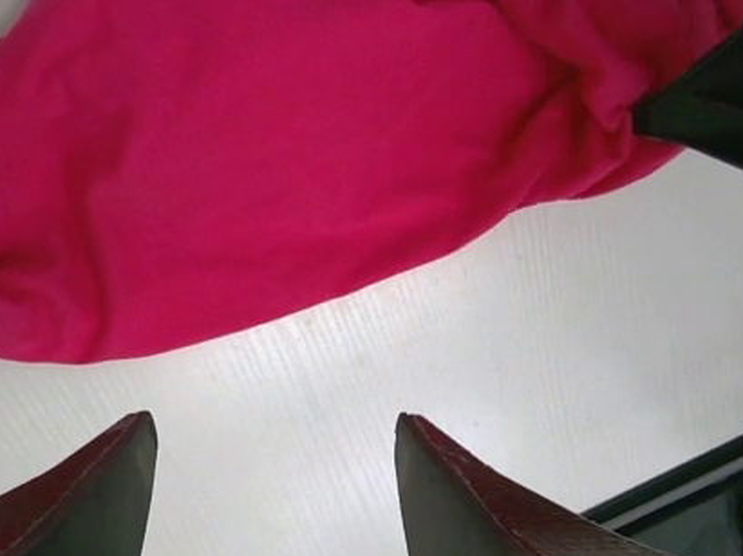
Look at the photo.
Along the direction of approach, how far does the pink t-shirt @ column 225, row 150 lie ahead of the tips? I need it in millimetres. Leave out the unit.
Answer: 192
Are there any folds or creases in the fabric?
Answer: Yes, the fabric has folds, most noticeably towards its left and right sides.
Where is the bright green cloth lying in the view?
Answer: The cloth is pinkish-red rather than green, and it lies across the top of the view.
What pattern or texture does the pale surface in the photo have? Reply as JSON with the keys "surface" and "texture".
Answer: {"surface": "pale tabletop", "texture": "fine parallel lines like wood grain"}
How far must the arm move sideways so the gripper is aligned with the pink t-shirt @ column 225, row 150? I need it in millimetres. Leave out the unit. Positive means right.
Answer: -24
